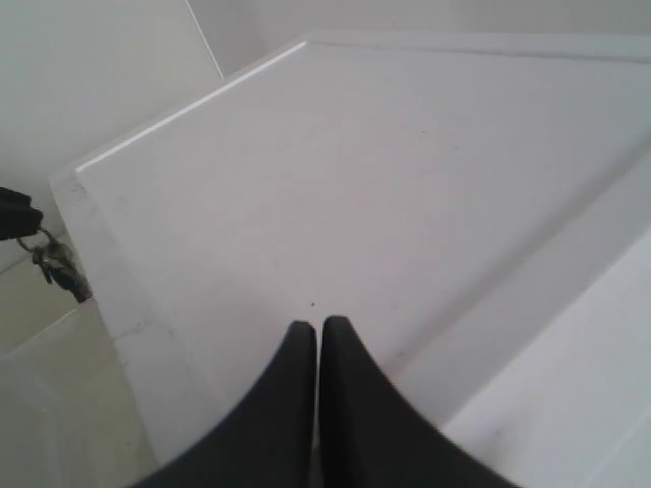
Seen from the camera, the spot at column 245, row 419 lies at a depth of 8 centimeters.
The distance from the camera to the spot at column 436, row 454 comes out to 7 centimeters.
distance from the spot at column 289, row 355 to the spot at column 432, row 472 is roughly 4 centimeters
